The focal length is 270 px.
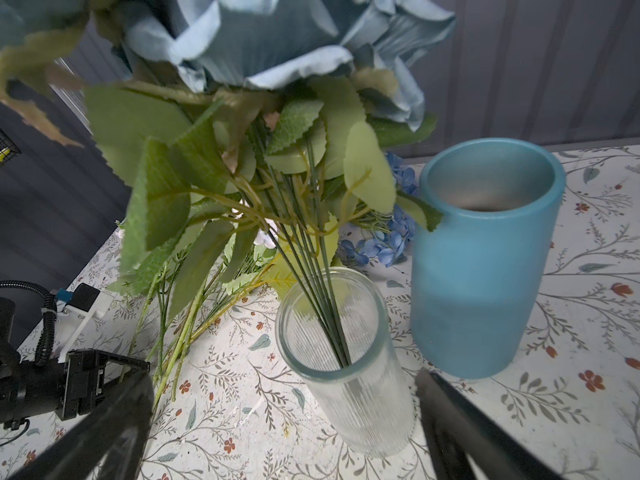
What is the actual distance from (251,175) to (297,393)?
288 millimetres

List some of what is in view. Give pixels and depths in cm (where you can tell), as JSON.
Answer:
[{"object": "clear ribbed glass vase", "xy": [358, 399]}, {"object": "frosted blue cylinder", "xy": [487, 266], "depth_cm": 17.8}]

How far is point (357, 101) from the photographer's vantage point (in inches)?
4.67

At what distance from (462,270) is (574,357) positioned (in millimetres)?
205

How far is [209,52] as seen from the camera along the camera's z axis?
0.072 metres

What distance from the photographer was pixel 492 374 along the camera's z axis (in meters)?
0.294

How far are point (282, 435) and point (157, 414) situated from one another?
0.187 meters

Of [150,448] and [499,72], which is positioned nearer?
[150,448]

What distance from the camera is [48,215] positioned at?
570 mm

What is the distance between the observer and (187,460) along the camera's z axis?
30.9cm

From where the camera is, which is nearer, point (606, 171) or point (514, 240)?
point (514, 240)

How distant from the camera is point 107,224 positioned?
69.9cm

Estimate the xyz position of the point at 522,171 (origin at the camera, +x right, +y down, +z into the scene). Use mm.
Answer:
(128, -42, 190)

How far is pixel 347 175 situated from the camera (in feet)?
0.405

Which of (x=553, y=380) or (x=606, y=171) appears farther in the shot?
(x=606, y=171)

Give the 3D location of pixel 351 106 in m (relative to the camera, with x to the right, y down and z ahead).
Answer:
(0.013, -0.055, 0.119)

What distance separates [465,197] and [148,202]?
0.223 metres

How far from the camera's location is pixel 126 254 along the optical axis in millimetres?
63
